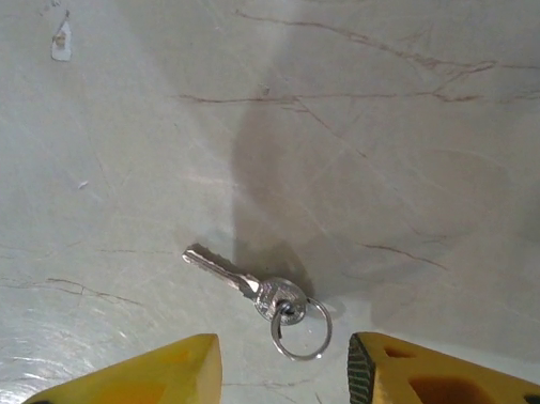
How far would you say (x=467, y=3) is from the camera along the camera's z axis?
0.232ft

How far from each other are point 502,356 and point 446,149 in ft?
0.17

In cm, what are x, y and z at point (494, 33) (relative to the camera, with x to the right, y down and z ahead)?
(3.9, -2.9, 7.1)

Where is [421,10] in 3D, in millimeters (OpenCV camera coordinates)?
(27, -34, 73)

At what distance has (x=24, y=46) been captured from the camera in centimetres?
10.1

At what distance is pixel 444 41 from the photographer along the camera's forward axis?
0.07 meters

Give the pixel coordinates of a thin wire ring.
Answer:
(301, 330)

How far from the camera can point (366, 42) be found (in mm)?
78

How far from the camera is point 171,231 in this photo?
0.11 metres

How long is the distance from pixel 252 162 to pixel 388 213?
1.25 inches

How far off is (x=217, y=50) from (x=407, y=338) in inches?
3.11

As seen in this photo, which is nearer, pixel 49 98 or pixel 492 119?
pixel 492 119

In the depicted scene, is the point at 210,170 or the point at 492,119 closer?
the point at 492,119

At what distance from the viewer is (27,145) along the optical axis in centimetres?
11.3

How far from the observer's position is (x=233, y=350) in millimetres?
119

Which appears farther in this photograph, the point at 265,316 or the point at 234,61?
the point at 265,316

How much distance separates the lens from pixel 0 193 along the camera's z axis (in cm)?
12.3

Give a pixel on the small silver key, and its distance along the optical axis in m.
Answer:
[246,282], 0.107 m

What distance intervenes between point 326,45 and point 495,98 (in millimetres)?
33
